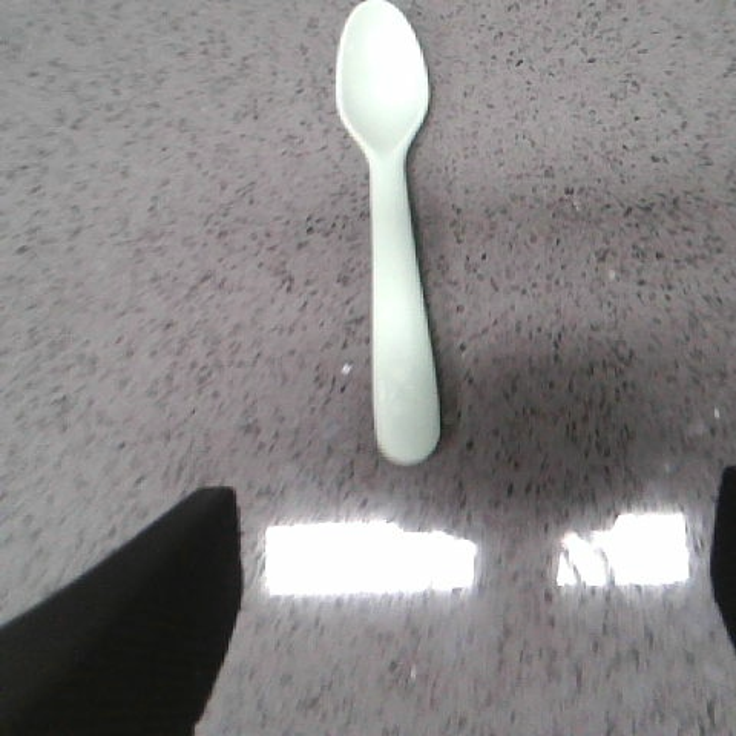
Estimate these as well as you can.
Q: can u tell if the spoon seen at column 384, row 80 is left or right of gripper
A: left
Q: Project the fingertip-to-spoon seen at column 384, row 80 vector onto the approach axis: how long is it in millimeters?
A: 176 millimeters
